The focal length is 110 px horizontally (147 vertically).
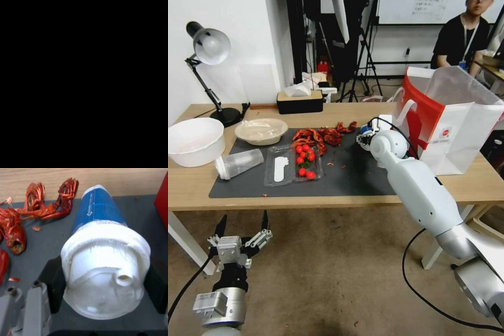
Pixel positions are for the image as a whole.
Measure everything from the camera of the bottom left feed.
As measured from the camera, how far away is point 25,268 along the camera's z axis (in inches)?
6.67

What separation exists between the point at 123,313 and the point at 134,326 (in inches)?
0.88

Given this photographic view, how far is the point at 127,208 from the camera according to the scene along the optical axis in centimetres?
20.2

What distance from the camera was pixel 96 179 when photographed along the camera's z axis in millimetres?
248

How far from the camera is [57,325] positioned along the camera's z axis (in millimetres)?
133

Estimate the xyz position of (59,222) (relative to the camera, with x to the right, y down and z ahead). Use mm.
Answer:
(-43, -40, 203)

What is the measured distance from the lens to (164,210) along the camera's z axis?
16.2 centimetres

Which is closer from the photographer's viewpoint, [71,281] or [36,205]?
[71,281]

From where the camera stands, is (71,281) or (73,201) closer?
(71,281)

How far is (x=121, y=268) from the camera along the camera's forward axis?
83mm

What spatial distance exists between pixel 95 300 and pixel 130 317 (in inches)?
2.09

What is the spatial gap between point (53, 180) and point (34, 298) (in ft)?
0.783

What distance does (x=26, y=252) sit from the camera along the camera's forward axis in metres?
0.181

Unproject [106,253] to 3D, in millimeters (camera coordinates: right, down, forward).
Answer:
(17, 1, 85)

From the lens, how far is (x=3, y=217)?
0.185 meters

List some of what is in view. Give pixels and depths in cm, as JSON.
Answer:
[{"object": "blue-and-white lidded cup", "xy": [102, 270], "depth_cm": 8.5}]

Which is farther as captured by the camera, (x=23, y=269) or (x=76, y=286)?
(x=23, y=269)

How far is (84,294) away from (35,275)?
9.1 cm
